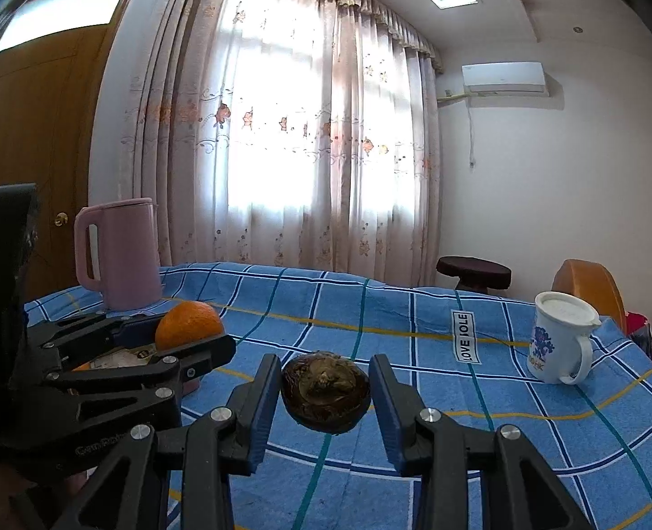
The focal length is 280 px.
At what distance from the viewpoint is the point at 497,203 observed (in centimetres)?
203.7

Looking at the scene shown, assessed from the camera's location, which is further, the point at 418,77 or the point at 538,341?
the point at 418,77

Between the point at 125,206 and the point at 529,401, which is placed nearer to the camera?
the point at 529,401

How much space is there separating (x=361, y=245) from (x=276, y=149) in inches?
32.62

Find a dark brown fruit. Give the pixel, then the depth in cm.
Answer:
(325, 397), 10.2 cm

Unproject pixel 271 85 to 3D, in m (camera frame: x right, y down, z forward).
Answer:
(-0.274, -0.923, 1.187)

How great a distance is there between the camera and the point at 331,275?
18.66 inches

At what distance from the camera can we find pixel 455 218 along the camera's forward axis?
2.330 m

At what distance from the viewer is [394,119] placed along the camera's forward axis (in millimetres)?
1856

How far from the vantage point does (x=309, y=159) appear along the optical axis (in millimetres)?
1435

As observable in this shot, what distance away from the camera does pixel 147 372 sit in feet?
0.310

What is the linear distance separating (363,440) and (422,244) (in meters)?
2.254

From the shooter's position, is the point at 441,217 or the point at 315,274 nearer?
the point at 315,274

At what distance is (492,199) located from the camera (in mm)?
2064

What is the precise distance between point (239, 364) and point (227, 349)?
0.582 ft

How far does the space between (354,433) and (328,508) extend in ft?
0.260

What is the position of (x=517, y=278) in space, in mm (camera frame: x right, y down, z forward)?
(1622, 74, 1946)

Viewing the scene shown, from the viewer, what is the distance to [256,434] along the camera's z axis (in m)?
0.068
